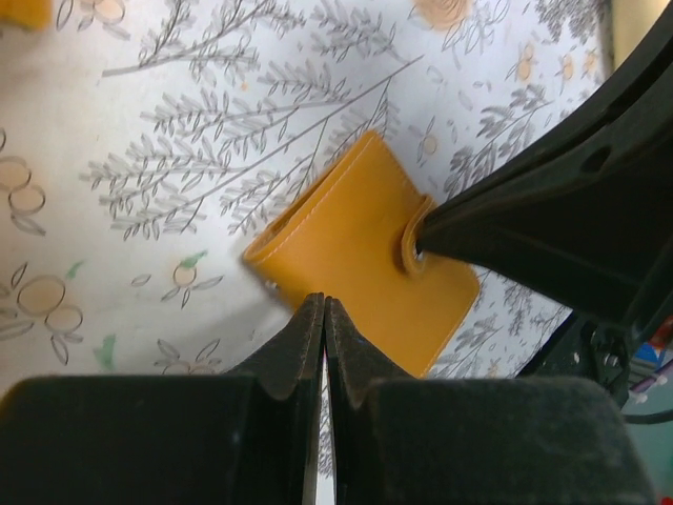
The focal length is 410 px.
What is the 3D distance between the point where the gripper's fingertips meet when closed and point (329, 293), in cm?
1.3

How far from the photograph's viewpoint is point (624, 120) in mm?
108

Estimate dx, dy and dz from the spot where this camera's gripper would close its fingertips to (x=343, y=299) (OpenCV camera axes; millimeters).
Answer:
(8, -1, 16)

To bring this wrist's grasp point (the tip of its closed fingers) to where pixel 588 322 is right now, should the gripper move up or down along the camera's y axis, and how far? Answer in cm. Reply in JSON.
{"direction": "down", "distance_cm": 3.4}

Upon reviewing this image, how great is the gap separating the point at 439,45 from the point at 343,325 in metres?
0.16

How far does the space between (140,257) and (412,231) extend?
0.11 metres

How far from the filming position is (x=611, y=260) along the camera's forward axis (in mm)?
131

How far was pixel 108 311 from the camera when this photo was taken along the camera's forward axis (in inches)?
5.34

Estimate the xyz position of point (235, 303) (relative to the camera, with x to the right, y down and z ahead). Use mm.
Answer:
(-36, 18, 160)

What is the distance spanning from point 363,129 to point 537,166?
74mm

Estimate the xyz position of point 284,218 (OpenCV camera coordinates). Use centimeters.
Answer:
(-1.8, -1.5, 16.7)

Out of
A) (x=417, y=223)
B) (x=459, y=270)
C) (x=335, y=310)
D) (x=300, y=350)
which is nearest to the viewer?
(x=300, y=350)

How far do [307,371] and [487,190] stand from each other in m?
0.11

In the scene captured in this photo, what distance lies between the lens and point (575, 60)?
26.6 centimetres

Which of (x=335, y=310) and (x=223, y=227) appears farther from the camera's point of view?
(x=223, y=227)

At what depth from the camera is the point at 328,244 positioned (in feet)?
0.52

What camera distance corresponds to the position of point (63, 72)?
0.12 m

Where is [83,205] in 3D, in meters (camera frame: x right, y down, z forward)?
(-0.077, -0.016, 0.128)

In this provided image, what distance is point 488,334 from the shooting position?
9.82 inches

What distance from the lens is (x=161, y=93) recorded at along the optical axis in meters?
0.14

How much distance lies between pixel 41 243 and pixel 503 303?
23.7 cm

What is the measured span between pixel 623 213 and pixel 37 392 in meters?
0.14

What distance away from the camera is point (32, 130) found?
119 mm

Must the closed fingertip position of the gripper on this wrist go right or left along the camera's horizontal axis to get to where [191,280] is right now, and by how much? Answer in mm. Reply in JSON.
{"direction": "left", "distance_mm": 48}

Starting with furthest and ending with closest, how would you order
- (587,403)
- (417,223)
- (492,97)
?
(492,97) > (417,223) > (587,403)

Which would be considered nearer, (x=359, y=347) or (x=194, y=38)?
(x=359, y=347)

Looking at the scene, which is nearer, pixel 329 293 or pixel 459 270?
pixel 329 293
